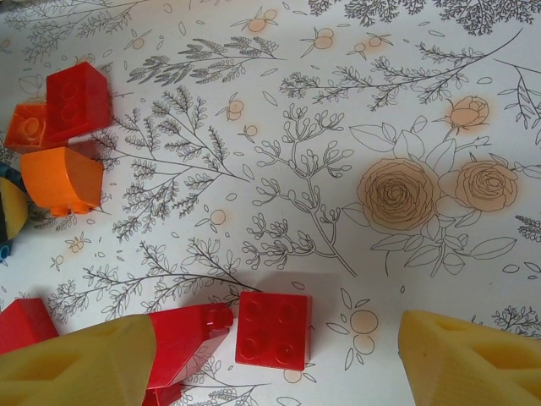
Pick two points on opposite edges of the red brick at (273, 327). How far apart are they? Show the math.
Actual size ≈ 3.1 cm
Opposite edges: (271, 367), (276, 293)
Size in pixels = √((276 − 271)² + (367 − 293)²) = 74 px
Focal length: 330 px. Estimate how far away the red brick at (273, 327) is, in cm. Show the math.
Distance from the camera = focal length × actual size / size in pixels = 330 × 3.1 / 74 = 13.8 cm
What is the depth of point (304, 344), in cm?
14.2
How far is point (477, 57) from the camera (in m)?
0.176
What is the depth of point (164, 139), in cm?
21.0
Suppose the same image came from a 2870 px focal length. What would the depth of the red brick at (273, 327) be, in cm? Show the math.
Distance from the camera = focal length × actual size / size in pixels = 2870 × 3.1 / 74 = 120.2 cm
